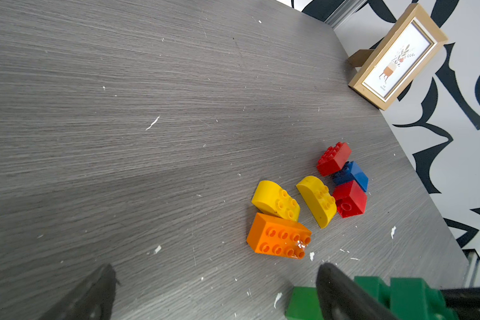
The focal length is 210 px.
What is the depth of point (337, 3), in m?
0.670
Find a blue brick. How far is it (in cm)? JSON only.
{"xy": [350, 173], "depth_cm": 32.5}
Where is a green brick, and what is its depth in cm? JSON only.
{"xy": [304, 315], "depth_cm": 19.4}
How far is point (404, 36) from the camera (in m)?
0.505
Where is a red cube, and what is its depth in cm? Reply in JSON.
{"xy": [348, 194], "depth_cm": 30.1}
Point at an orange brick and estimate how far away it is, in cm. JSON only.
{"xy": [279, 237], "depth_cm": 21.1}
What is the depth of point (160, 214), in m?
0.189
